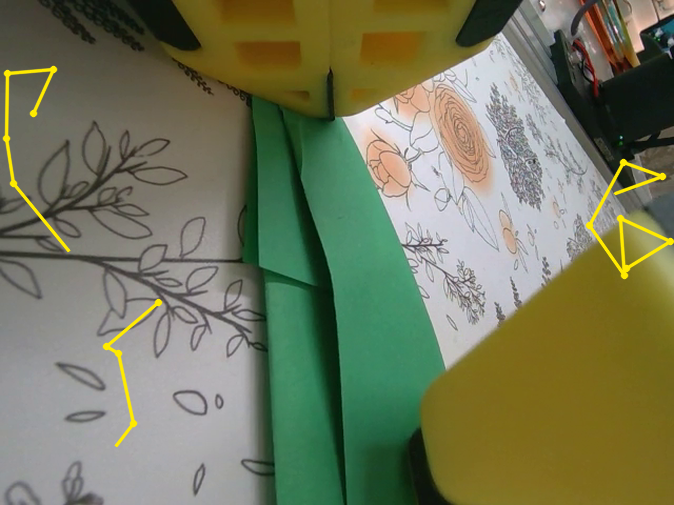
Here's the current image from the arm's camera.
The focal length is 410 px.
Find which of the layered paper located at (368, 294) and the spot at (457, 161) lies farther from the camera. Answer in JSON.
{"estimate": "spot at (457, 161)"}

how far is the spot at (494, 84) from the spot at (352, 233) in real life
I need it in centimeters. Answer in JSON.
{"estimate_cm": 15.5}

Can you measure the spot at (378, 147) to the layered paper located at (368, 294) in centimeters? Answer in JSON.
{"estimate_cm": 4.3}

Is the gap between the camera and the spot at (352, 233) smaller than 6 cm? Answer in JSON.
{"estimate": false}

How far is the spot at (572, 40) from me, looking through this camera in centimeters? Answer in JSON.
{"estimate_cm": 39.1}

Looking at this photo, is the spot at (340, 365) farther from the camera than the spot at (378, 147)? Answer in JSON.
{"estimate": false}

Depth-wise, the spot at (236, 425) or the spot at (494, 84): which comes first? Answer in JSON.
{"estimate": "spot at (236, 425)"}

